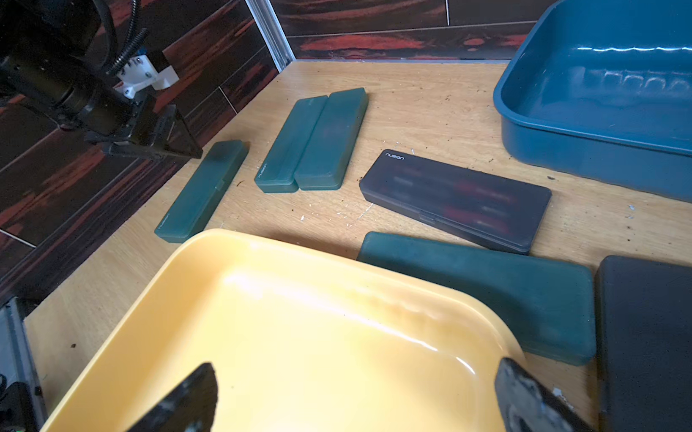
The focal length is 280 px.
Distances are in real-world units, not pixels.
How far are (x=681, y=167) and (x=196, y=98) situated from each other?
777 millimetres

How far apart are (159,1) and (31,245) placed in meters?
0.492

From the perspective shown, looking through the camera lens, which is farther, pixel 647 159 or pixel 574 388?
pixel 647 159

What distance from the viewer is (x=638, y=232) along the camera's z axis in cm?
24.7

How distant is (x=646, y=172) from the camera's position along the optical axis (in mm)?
239

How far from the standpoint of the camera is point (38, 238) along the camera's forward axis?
530mm

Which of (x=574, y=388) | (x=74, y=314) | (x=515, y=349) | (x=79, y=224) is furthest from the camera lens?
(x=79, y=224)

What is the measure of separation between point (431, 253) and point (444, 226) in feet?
0.142

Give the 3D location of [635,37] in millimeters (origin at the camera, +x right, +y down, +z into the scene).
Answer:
(355, -204, 342)

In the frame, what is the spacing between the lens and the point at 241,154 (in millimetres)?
528

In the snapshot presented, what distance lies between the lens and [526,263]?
0.781ft

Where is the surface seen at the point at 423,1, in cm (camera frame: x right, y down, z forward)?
(13.1, -33.8, 47.6)

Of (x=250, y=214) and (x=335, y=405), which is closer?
(x=335, y=405)

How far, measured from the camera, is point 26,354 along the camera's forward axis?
1.393 feet

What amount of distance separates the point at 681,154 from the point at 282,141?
45.2 cm

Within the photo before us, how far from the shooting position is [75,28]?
301 mm

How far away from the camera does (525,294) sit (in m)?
0.228

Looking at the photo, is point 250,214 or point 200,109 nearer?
point 250,214

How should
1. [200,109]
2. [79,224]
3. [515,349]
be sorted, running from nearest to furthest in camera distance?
1. [515,349]
2. [79,224]
3. [200,109]

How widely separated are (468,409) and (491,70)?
17.23 inches

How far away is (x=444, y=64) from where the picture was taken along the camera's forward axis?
19.37 inches

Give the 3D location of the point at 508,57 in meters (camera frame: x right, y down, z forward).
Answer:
(0.268, -0.245, 0.465)

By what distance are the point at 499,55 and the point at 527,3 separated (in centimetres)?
7.8
